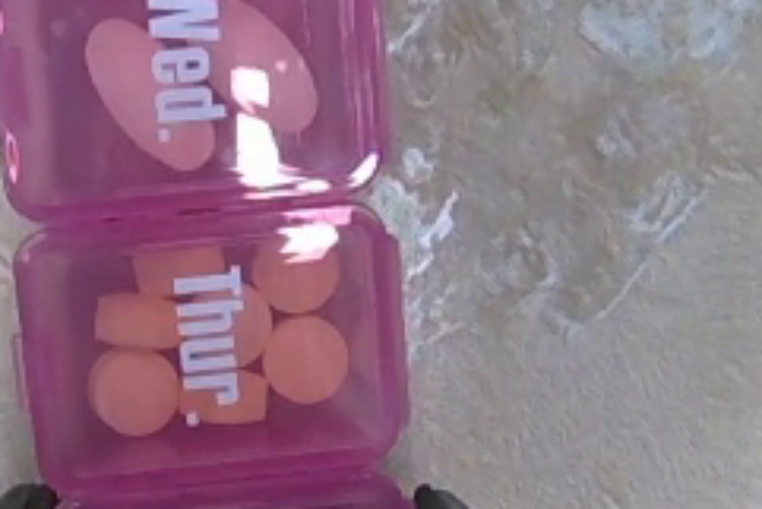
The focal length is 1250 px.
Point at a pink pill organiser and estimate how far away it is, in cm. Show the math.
Position in the image: (207, 267)
Opposite edges: (24, 367), (402, 337)
Size in pixels = √((402 − 24)² + (367 − 337)²) = 379 px
Real size ≈ 4.0 cm
Distance = focal length × real size / size in pixels = 1250 × 4.0 / 379 = 13.2 cm
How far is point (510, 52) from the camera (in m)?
0.149
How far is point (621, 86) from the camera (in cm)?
15.1
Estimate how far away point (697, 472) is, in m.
0.160
